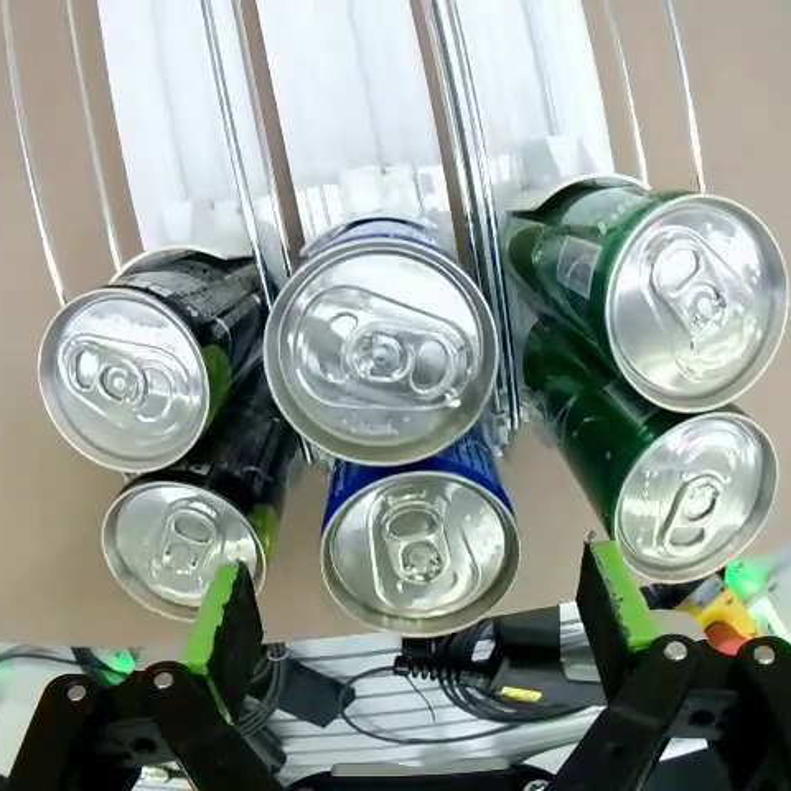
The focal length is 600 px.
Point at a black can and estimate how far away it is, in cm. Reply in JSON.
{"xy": [127, 374], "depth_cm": 14.9}
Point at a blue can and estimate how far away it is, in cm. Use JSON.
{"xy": [378, 350], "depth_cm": 12.8}
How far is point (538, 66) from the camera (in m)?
0.222
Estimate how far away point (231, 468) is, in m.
0.176
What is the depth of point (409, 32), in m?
0.219
